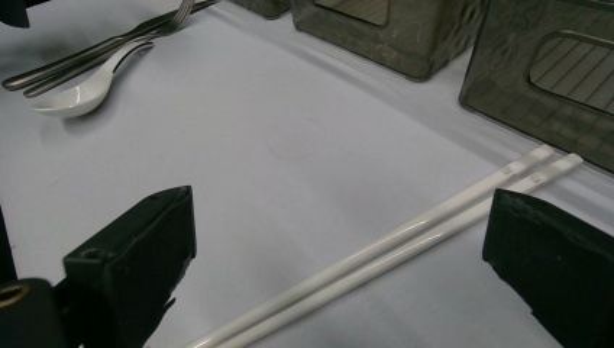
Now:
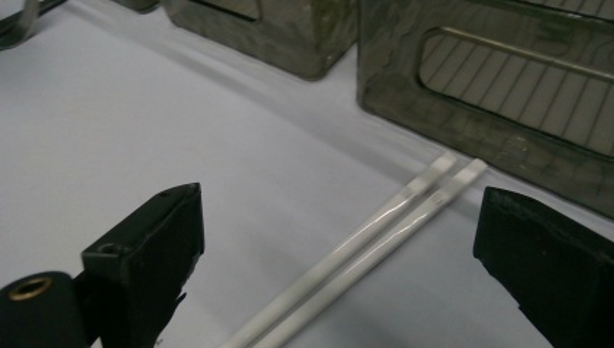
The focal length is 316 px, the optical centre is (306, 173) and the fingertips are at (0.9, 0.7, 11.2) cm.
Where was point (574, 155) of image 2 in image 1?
out of view
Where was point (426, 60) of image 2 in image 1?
[539, 61]
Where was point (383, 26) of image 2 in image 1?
[503, 30]
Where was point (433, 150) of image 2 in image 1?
[529, 144]
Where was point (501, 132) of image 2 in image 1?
[604, 128]
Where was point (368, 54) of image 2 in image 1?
[482, 56]
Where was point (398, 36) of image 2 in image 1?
[517, 39]
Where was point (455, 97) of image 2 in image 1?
[562, 95]
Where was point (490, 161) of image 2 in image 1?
[586, 157]
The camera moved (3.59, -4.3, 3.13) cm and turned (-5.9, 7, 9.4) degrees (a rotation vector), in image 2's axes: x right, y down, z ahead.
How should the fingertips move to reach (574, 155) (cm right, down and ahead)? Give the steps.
In image 1: out of view, so can't triangulate
Estimated depth ≈ 12.1 cm
Right of the camera = (x - centre x) · depth / focal length = (574 - 306) · 12.1 / 316 = 10.3 cm
Down from the camera = (y - centre y) · depth / focal length = (155 - 173) · 12.1 / 316 = -0.7 cm
Offset = (right, down, depth) - fingertips = (10.3, -0.7, 12.1) - (0.9, 0.7, 11.2) = (9.4, -1.4, 0.9) cm
Between the fingers? no
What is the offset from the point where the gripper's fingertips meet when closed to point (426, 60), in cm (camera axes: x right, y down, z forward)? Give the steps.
In image 1: (539, 61)
Lens distortion: small
Corrected for the turn = (539, 61) rotated by (5.9, -7, -9.4) degrees = (471, 0)
Shift in y = 0 - 60 = -60 px
Pixels from centre = 0 - 173 = -173 px
Depth = (focal length · move down - pixels from centre · move ahead) / shift = (316 · (-4.3) - (-173) · 3.13) / (-60) = (-1358.8 - (-541.49)) / (-60) = -817.31 / (-60) = 13.6 cm
Right of the camera = (x - centre x) · depth / focal length = (426 - 306) · 13.6 / 316 = 5.2 cm
Down from the camera = (y - centre y) · depth / focal length = (60 - 173) · 13.6 / 316 = -4.9 cm
Offset = (right, down, depth) - fingertips = (5.2, -4.9, 13.6) - (0.9, 0.7, 11.2) = (4.3, -5.6, 2.4) cm
Between the fingers? no
